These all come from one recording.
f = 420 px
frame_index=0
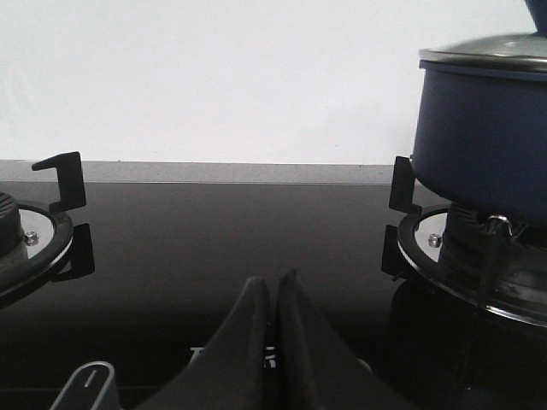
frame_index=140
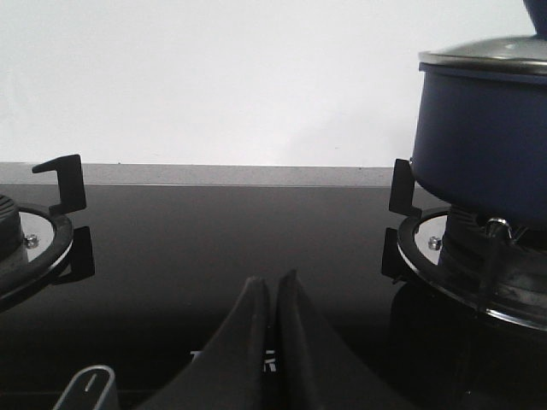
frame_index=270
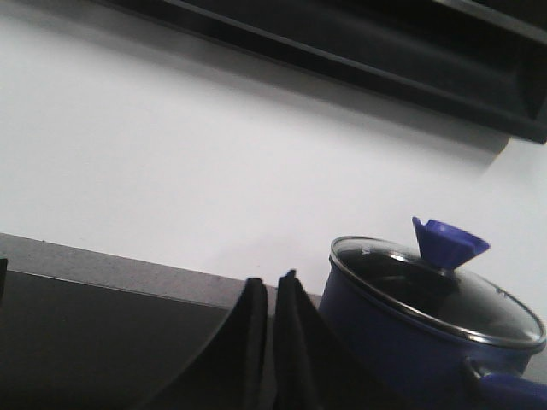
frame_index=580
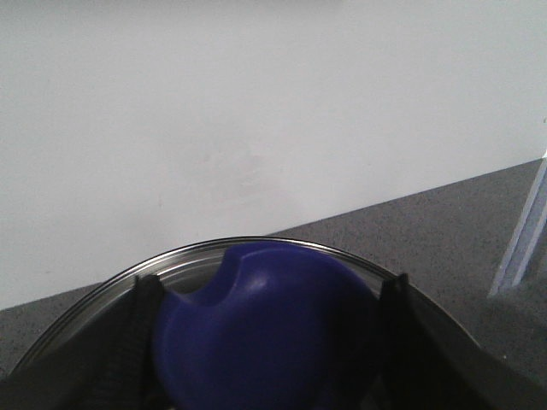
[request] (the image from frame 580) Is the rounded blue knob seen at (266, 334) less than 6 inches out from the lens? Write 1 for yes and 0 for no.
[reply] 1
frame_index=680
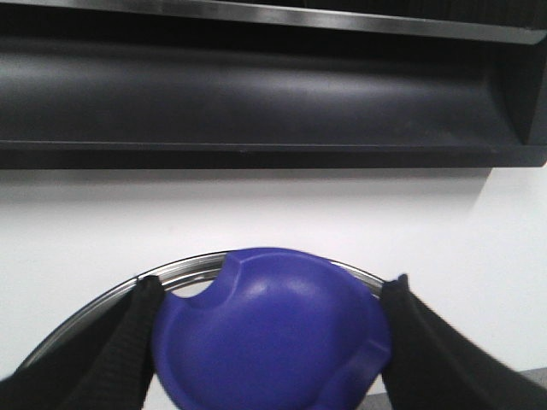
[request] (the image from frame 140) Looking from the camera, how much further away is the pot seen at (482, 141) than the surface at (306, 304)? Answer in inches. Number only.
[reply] 6.0
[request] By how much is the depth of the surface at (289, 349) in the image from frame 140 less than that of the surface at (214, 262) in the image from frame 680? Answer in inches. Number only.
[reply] 3.6
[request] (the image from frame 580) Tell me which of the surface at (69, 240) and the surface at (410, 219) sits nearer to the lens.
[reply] surface at (69, 240)
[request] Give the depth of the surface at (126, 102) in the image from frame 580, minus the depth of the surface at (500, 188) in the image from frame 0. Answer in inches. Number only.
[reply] 3.3
